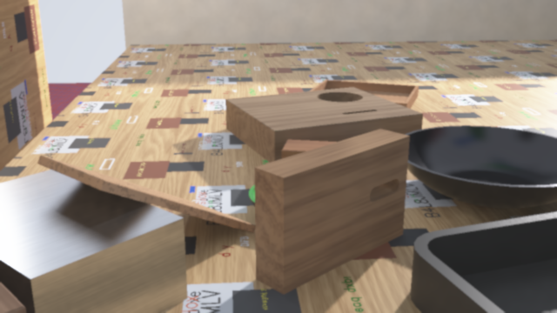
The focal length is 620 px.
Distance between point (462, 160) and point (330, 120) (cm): 13.0
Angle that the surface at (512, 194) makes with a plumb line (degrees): 36
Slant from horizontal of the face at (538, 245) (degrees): 90
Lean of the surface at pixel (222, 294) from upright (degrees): 90
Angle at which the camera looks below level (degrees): 18
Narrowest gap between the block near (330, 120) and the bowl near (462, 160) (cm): 4.7
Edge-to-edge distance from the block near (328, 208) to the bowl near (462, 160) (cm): 4.2
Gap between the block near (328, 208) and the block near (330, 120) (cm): 14.9
